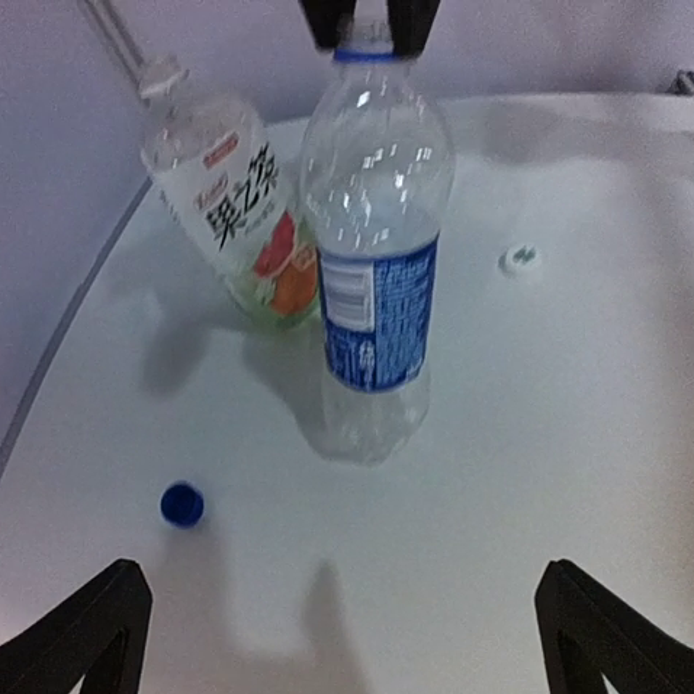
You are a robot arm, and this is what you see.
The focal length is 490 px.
Report x, y, z in cm for the bottle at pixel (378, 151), relative to the camera, with axes x right, y down, z forward.
Answer:
(1.4, -7.1, 17.5)
Determine the vector, in cm, from the camera's origin to the blue label, with components along x right, y down, z forward.
Answer:
(1.5, -1.8, 20.7)
